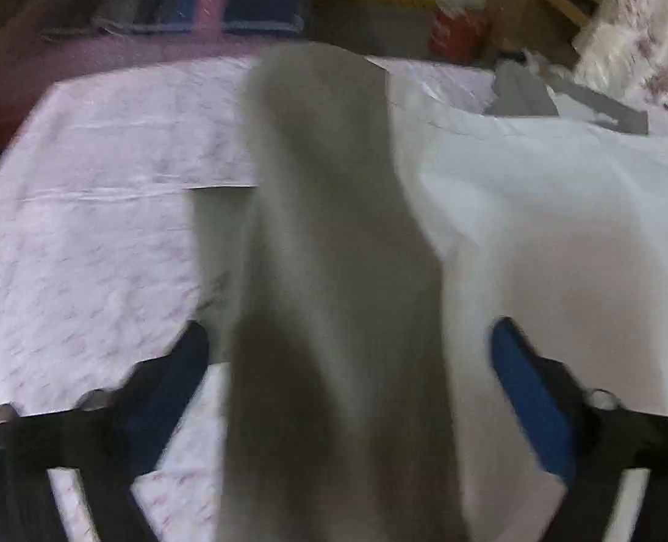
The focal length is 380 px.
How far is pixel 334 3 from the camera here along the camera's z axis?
1.93 m

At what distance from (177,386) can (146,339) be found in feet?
0.45

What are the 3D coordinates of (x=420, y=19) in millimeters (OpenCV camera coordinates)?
(529, -1541, 1909)

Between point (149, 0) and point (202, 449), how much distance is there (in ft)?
4.04

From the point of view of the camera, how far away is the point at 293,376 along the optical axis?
14.8 centimetres

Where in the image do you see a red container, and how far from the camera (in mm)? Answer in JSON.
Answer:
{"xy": [454, 30], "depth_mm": 1538}

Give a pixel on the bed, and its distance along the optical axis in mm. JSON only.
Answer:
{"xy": [91, 228], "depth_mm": 227}

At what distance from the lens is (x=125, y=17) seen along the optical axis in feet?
2.68

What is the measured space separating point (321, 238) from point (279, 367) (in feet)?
0.19

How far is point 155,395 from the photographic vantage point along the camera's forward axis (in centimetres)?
7.3

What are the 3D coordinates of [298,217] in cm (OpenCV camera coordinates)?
(-1.6, -2.3, 16.3)

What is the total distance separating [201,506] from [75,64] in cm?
133.3

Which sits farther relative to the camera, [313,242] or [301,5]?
[301,5]

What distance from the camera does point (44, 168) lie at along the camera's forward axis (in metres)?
0.25

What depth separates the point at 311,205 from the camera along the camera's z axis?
0.545 feet

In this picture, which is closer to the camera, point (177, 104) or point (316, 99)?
point (316, 99)

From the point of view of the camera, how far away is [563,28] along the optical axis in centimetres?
125.0

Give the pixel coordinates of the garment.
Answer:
(560, 228)

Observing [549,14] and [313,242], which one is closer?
[313,242]

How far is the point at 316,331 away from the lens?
152 mm
